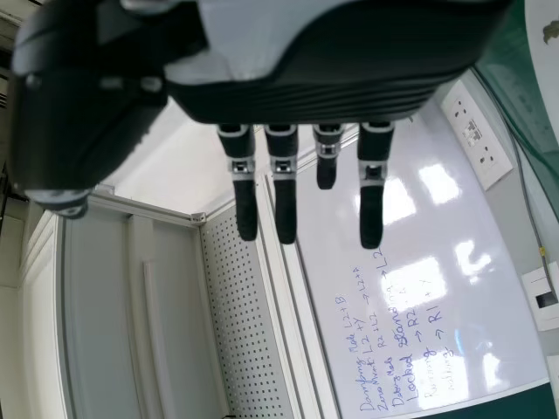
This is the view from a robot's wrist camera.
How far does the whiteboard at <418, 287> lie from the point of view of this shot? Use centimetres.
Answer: That's 47.8 centimetres.
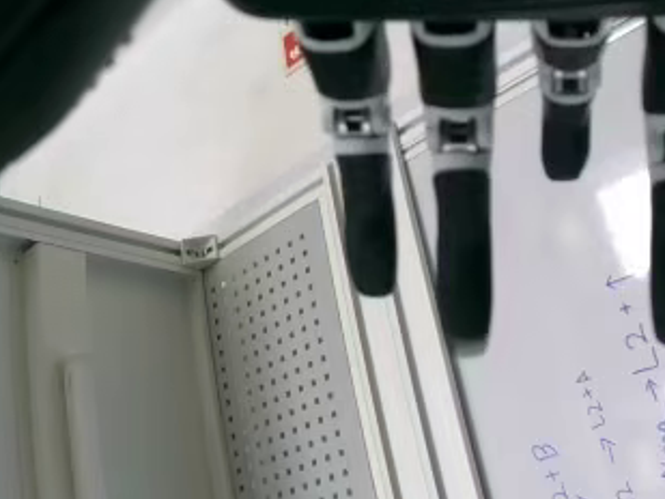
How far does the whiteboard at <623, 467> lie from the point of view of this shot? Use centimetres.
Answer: That's 49.3 centimetres.
